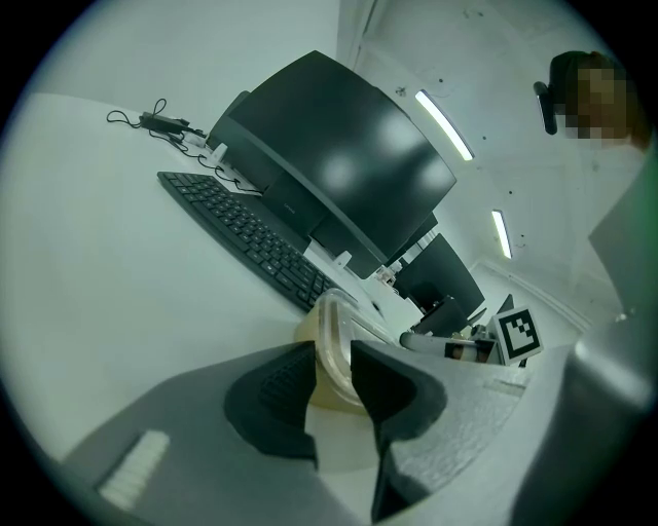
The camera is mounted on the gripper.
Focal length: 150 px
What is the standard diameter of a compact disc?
12 centimetres

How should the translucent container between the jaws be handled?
Grip it gently by its sides and keep it level, in case it has contents that could spill.

What's the distance to the point at x=259, y=269 from the camera position (cm)?
~18 cm.

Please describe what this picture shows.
A fisheye view shows a gripper with dark jaws at a translucent, pale yellowish container on a white desk, with a black keyboard, dark monitors and a person with a blurred face nearby.

Is the monitor at x=340, y=154 out past 50 cm from the camera?
No.

Say whether the point at x=359, y=181 sits closer to the lens than the point at x=208, y=210 does.
No.

camera to the point at x=211, y=174 distance pls
Measure in cm.
~29 cm.

